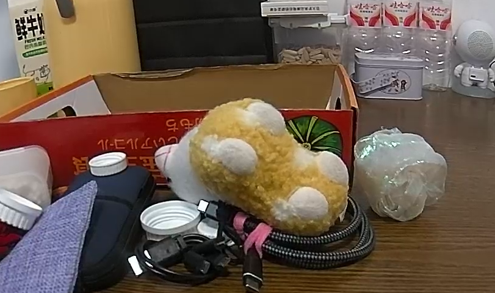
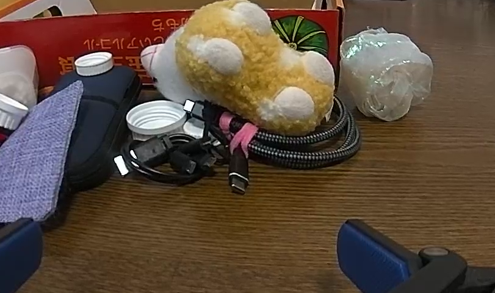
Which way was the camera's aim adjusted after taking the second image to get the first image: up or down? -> up
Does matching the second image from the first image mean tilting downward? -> yes
